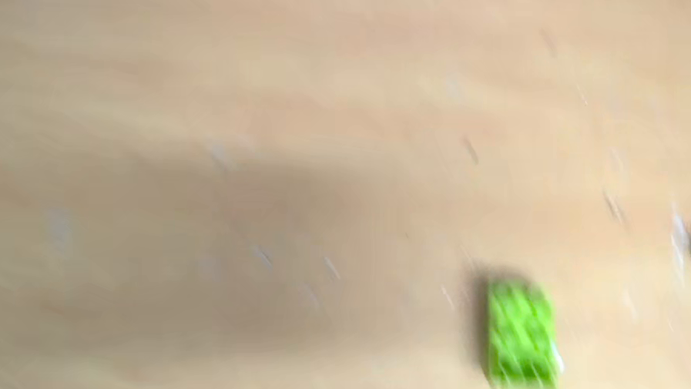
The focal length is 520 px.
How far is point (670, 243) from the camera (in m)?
0.32
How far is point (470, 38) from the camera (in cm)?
35.8
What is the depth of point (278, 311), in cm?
27.1
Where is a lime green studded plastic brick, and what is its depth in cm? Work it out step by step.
Pixel: (520, 312)
Edge pixels: (488, 337), (554, 337)
Size in pixels = 554 - 488 = 66 px
Real size: about 3.4 cm
Depth = focal length * real size / size in pixels = 520 * 3.4 / 66 = 26.8 cm
